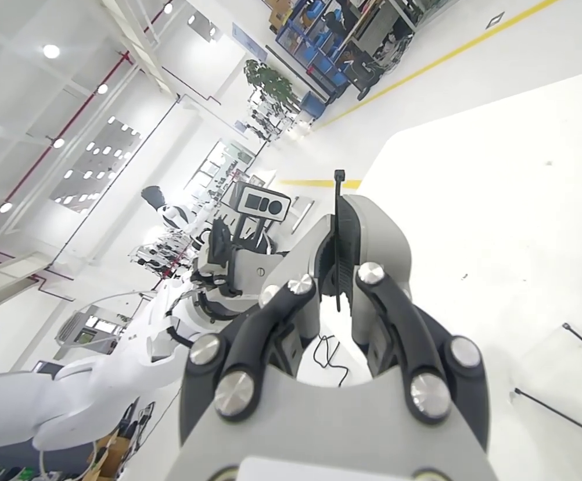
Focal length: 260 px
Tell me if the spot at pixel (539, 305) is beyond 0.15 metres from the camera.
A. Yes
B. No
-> A
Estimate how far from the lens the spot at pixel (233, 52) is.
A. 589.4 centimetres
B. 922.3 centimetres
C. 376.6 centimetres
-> A
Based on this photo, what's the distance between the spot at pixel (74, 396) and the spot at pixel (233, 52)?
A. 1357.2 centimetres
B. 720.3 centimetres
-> B
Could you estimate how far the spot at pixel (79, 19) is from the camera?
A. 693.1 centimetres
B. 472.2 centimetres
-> B
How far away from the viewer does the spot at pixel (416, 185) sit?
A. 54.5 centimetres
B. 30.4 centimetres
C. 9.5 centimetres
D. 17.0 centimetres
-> A
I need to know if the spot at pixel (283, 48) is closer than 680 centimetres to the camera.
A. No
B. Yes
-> B
